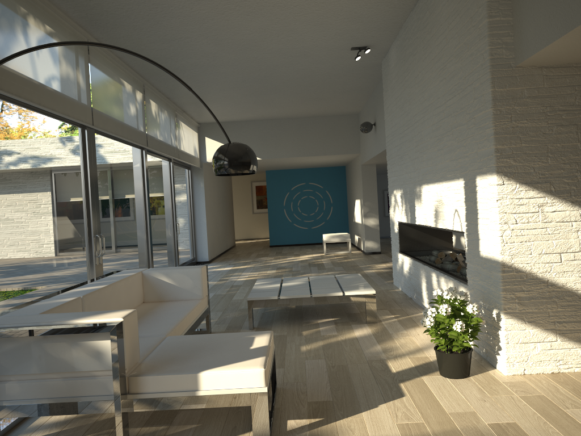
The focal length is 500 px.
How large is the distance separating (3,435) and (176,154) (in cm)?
649

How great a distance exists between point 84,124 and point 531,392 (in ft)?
14.5

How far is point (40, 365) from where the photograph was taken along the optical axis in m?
2.47

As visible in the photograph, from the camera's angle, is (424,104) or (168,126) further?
(168,126)

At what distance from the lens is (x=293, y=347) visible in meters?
4.11

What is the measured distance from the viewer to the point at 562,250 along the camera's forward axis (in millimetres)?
3183

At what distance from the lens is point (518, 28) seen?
10.2ft

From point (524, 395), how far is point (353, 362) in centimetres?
117

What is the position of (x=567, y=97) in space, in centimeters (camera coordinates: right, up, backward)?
(175, 72, -317)

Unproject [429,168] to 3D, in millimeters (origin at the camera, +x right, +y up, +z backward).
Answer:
(1317, 403, -4758)

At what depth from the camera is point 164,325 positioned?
3.54 m

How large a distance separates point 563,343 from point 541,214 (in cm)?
83

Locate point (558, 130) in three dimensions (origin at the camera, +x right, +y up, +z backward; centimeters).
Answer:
(169, 51, -318)

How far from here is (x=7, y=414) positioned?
2.48 m

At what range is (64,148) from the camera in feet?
15.3

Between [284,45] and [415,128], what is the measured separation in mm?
1898

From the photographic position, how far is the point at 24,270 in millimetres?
3877

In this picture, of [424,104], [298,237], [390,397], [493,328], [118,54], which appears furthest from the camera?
[298,237]

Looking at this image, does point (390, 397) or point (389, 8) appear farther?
point (389, 8)

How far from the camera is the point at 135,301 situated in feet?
13.9

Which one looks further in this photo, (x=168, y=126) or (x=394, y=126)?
(x=168, y=126)

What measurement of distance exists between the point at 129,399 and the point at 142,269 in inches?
88.9

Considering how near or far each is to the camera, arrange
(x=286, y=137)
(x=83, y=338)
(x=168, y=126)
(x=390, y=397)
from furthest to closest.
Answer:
(x=286, y=137), (x=168, y=126), (x=390, y=397), (x=83, y=338)
